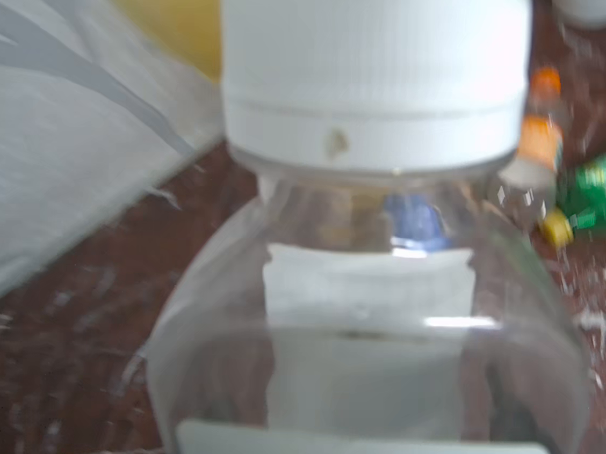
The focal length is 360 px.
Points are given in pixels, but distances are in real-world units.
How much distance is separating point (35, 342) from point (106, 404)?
0.464 feet

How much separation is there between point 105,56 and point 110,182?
181 millimetres

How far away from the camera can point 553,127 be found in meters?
0.308

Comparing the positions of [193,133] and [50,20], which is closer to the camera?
[50,20]

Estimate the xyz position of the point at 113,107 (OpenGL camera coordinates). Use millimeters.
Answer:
(-226, 139, -481)

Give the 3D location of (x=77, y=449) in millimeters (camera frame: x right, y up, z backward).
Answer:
(-234, -220, -454)

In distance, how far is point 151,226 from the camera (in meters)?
0.522

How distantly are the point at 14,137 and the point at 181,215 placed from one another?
187 mm

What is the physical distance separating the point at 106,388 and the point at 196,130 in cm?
32.0

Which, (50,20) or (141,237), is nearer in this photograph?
(50,20)

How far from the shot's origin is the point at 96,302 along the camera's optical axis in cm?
51.2

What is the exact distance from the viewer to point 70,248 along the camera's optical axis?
1.838 feet

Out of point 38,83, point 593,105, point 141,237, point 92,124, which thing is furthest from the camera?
point 141,237

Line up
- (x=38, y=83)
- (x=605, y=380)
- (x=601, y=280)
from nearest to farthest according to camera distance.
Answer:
(x=605, y=380)
(x=601, y=280)
(x=38, y=83)

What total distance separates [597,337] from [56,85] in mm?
596

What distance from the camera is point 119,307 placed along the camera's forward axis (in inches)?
19.58

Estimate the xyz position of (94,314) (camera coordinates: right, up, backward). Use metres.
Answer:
(-0.249, -0.098, -0.507)

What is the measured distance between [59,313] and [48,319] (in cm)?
1.6

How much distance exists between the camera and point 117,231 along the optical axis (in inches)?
21.27

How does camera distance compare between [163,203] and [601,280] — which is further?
[163,203]

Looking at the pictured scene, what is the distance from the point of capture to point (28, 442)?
0.480 m

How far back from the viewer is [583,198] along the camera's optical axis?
0.306 m

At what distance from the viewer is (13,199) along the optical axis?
51.8 cm
